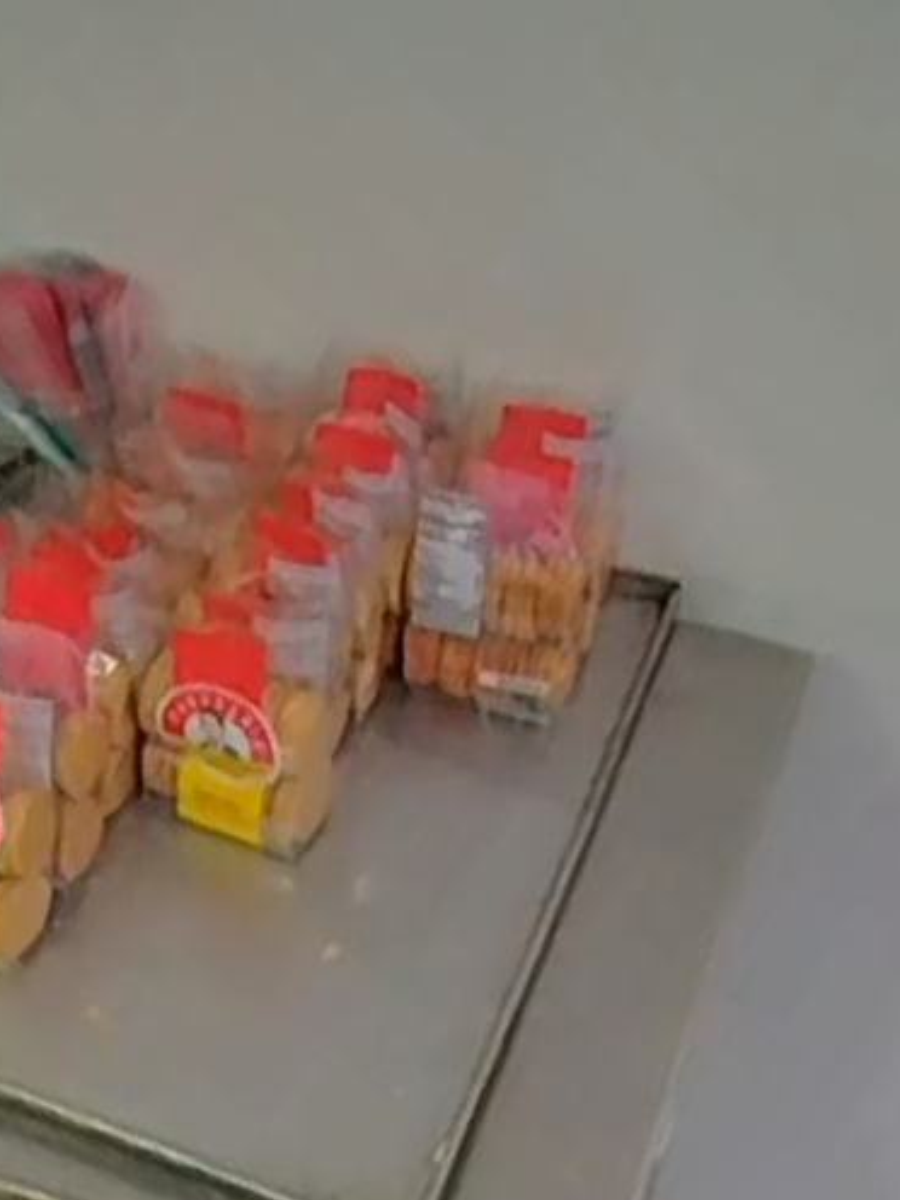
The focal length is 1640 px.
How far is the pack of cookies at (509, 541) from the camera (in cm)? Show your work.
Opposite edges: (548, 402), (482, 707)
Physical size ≈ 15.8 cm
Size in pixels = √((548 - 482)² + (707 - 402)²) = 312 px
Distance = focal length × physical size / size in pixels = 1640 × 15.8 / 312 = 83.1 cm
